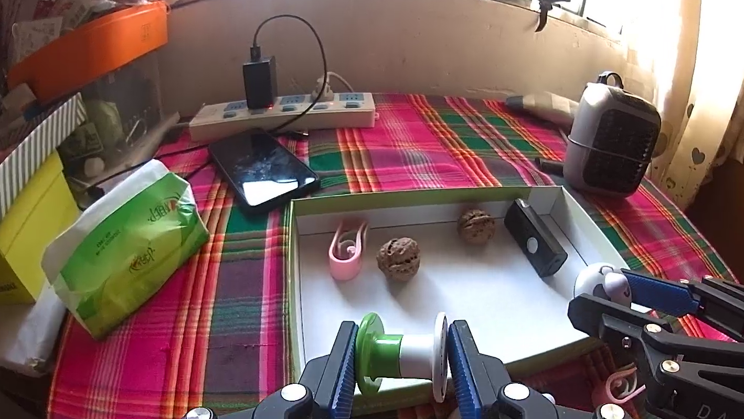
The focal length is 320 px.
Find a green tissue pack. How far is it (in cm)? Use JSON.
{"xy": [130, 240], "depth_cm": 17.2}
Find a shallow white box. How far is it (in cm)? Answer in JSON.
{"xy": [515, 313], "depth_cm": 21.3}
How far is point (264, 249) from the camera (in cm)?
23.3
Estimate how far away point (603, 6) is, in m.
0.451
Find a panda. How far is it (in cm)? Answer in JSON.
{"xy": [600, 280], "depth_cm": 14.4}
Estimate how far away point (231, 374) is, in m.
0.162
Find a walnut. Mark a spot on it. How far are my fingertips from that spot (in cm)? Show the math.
Where the fingertips would meet: pixel (402, 332), depth: about 13.1 cm
Walnut: pixel (399, 257), depth: about 20.7 cm
Forward = object depth - fingertip depth = 20.7 - 13.1 = 7.6 cm
Right of the fingertips: about -0.2 cm
Down from the fingertips: about -2.9 cm
Total distance = sqrt(forward^2 + right^2 + down^2) = sqrt(7.6^2 + (-0.2)^2 + (-2.9)^2) = 8.1 cm
